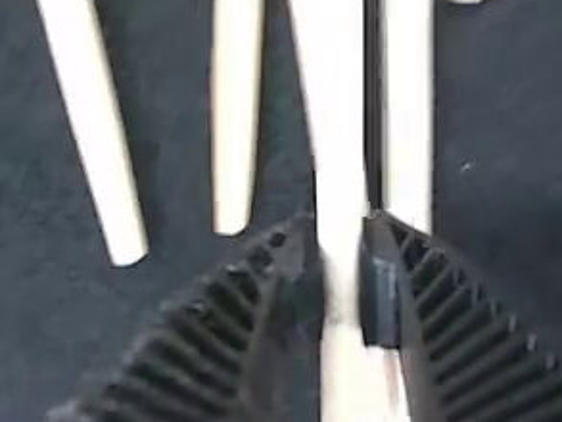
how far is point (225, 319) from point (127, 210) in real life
32 mm

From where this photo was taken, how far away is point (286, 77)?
125 mm

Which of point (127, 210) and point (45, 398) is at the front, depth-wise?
point (127, 210)

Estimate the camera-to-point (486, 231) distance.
134 mm

